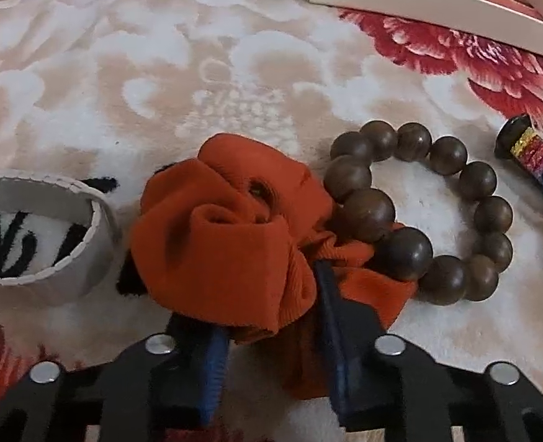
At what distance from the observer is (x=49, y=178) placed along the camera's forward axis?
12.6cm

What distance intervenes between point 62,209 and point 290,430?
0.113 metres

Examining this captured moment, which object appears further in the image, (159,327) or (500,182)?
(500,182)

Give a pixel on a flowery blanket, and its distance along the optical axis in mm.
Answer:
[162, 45], 195 mm

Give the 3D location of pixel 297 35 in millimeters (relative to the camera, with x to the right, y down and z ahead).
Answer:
(16, -114, 219)

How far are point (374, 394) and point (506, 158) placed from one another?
171 millimetres

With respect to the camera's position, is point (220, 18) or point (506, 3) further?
point (506, 3)

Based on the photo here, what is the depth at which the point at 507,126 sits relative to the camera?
174mm

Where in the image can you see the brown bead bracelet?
(423, 212)

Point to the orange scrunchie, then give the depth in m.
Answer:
[231, 237], 0.090 m

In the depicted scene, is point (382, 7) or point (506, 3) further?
point (506, 3)

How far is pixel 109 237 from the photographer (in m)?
0.127

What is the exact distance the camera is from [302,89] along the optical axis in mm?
194

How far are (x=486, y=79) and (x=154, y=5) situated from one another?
0.237 metres

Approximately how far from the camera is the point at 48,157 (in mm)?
149

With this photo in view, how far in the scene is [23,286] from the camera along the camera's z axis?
99mm

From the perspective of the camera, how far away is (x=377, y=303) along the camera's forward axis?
0.384 feet

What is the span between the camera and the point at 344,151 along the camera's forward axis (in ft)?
0.514

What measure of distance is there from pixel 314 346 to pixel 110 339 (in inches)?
2.61

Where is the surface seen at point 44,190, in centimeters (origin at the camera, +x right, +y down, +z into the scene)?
(-8.7, -1.0, 12.9)
